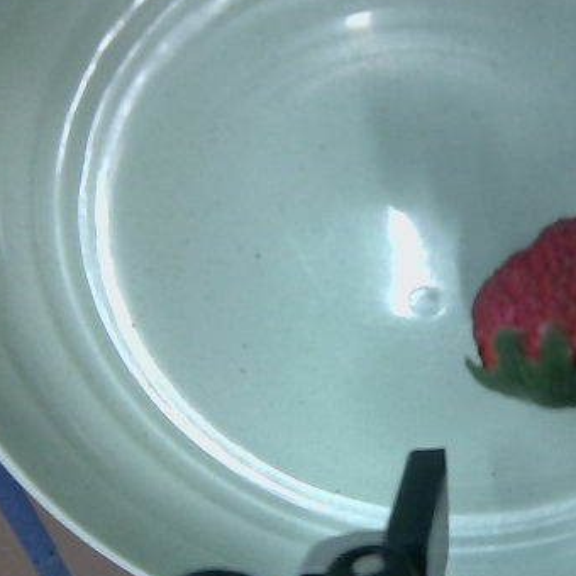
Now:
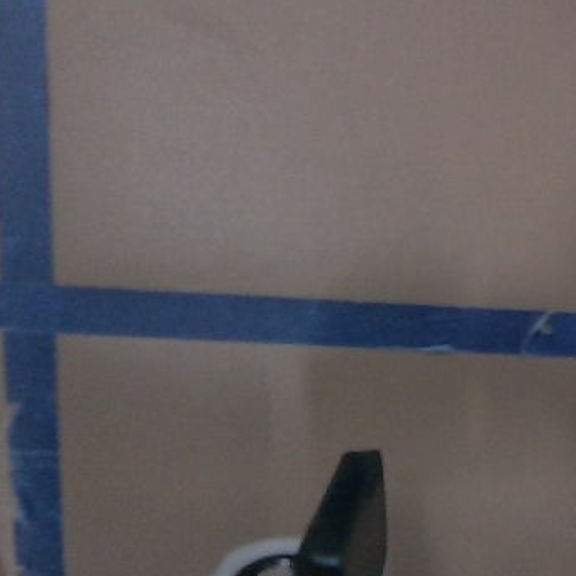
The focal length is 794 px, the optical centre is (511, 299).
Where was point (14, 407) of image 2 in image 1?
out of view
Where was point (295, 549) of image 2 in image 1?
on the gripper
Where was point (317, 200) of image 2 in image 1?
out of view
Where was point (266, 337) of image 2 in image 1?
out of view
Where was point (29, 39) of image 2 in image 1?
out of view
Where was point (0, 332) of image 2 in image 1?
out of view
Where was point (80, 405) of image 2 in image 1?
out of view
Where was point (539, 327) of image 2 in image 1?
out of view
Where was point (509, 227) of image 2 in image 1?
out of view
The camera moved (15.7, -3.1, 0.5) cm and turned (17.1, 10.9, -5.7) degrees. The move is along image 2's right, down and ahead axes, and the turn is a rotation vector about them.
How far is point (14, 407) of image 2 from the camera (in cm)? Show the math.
In image 1: out of view, so can't triangulate
Depth ≈ 15.5 cm
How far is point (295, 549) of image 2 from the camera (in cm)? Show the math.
In image 1: it moves with the camera, so can't triangulate
Depth ≈ 11.8 cm
